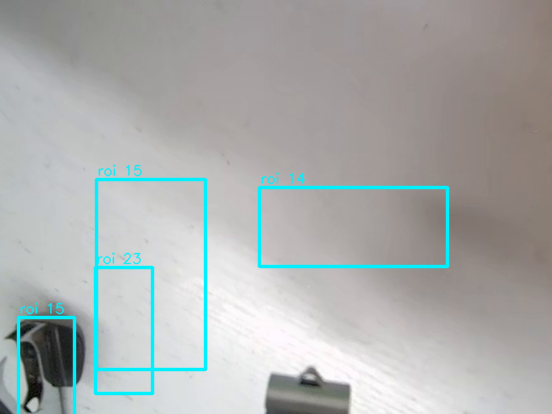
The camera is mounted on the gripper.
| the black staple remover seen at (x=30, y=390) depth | 156 millimetres |
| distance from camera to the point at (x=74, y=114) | 156 millimetres |
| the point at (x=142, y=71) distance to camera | 151 millimetres |
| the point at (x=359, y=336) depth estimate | 151 millimetres |
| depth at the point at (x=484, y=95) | 138 millimetres |
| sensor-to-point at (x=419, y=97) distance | 140 millimetres |
